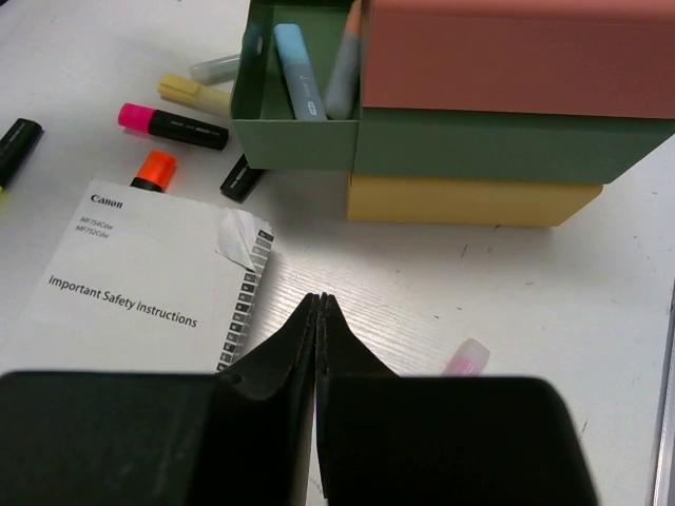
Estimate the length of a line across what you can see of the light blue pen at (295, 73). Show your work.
True size ≈ 2.2 cm
Edge pixels: (285, 76), (311, 69)
Apparent size = √((311 − 285)² + (76 − 69)²) = 27 px
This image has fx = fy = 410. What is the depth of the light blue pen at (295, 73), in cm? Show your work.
Distance = focal length × true size / apparent size = 410 × 2.2 / 27 = 33.4 cm
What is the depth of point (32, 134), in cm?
39.4
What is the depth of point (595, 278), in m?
0.371
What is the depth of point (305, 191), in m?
0.392
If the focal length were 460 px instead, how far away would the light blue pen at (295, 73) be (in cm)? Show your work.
Distance = focal length × true size / apparent size = 460 × 2.2 / 27 = 37.5 cm
